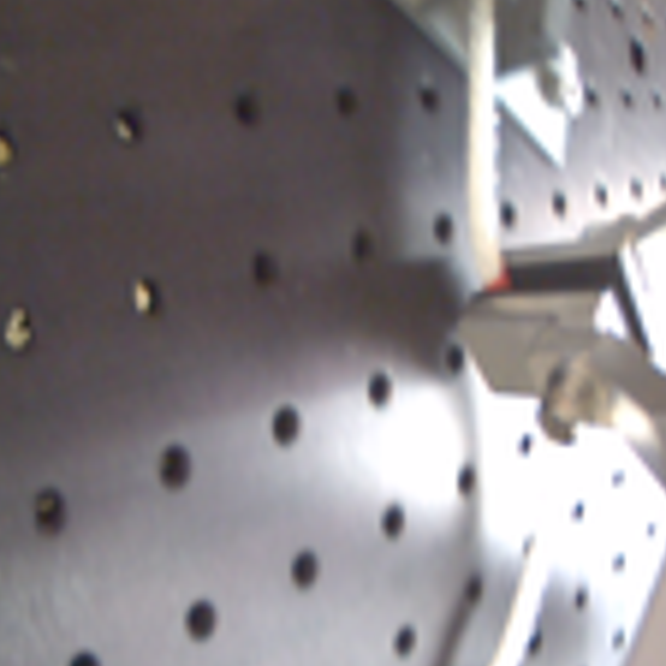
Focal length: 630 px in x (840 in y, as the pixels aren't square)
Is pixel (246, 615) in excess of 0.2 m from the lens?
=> no
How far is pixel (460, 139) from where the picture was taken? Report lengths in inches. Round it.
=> about 6 in
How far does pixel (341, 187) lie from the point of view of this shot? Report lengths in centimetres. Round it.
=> about 13 cm
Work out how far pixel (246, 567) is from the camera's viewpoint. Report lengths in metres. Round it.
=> about 0.12 m
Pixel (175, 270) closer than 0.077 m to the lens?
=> no
